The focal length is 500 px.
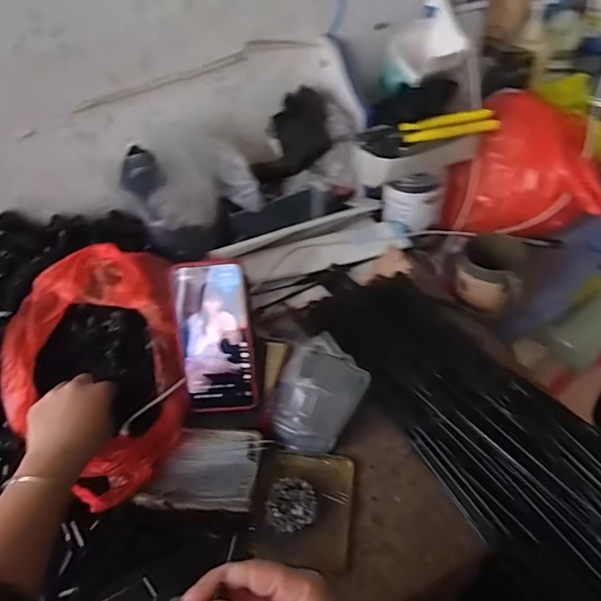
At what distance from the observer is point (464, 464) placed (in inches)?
20.72

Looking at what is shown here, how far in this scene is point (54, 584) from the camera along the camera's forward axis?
47.5cm

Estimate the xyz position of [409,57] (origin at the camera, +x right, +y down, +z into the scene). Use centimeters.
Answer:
(16.7, -37.3, 76.2)

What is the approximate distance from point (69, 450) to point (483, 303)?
0.544 m

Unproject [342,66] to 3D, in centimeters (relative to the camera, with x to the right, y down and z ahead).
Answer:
(6.6, -37.1, 78.7)

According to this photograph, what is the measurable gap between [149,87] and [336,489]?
1.903 ft

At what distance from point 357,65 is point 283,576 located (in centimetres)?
75.0

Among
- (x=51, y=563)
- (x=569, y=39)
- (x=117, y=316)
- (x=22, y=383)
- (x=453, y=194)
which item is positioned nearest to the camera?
(x=51, y=563)

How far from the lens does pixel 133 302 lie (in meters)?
0.555

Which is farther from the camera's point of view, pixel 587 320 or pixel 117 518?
pixel 587 320

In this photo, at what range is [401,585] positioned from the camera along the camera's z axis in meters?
0.470

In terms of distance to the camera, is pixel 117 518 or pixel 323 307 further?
pixel 323 307

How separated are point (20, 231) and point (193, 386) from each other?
1.284 ft

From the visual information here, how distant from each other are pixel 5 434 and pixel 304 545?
1.103 ft

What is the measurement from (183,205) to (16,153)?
242 millimetres

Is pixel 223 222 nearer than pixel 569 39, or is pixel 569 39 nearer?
pixel 223 222

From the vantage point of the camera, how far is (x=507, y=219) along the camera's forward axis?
2.549 ft

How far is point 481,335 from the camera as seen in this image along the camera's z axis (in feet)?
2.116

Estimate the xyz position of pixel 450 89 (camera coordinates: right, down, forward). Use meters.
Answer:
(0.229, -0.323, 0.759)

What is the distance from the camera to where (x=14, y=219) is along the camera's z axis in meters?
0.724

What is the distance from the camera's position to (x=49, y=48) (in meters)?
0.630

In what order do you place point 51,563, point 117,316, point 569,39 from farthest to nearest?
point 569,39 > point 117,316 > point 51,563

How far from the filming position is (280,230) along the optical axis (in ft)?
2.469
